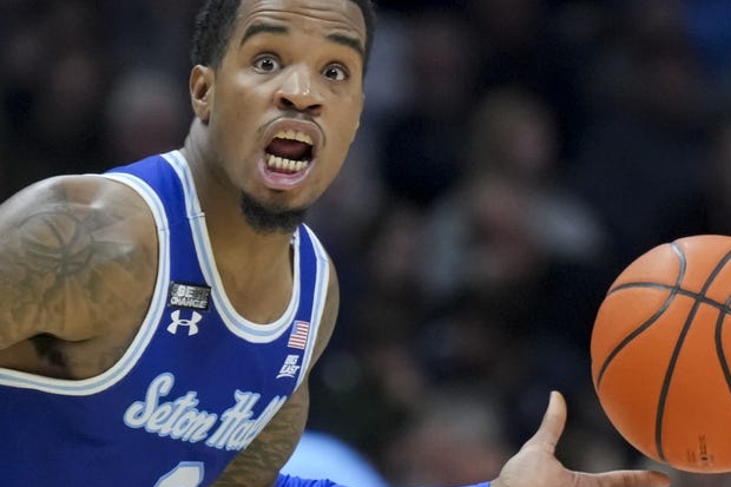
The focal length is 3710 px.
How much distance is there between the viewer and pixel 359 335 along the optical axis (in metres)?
16.9

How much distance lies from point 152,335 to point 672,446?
59.0 inches

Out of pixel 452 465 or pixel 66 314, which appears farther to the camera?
pixel 452 465

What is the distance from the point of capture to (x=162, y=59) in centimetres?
1905

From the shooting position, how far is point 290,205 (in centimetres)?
745

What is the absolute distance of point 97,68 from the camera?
18230mm

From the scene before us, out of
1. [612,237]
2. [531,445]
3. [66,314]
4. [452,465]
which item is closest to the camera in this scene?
[66,314]

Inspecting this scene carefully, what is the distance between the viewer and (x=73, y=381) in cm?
693

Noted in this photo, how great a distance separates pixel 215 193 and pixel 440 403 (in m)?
8.80

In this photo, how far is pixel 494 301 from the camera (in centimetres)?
1702

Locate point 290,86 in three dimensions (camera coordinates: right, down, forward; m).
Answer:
(-0.15, -0.31, 7.37)

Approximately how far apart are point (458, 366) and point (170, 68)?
3.07 metres

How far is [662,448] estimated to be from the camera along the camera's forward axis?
8087 mm

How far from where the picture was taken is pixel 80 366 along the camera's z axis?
693 cm

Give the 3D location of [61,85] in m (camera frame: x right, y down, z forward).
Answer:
(-1.47, -0.76, 17.90)

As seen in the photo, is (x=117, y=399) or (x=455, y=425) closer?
(x=117, y=399)

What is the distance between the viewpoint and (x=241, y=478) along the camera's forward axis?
821 cm

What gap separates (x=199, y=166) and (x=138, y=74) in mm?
10703

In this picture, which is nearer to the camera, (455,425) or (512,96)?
(455,425)

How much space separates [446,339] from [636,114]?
2863 millimetres

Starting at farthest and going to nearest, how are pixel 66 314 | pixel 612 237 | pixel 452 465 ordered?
pixel 612 237 → pixel 452 465 → pixel 66 314

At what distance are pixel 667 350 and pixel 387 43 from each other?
38.6 feet

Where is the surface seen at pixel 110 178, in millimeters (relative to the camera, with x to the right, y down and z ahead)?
(-490, -125, 7120)
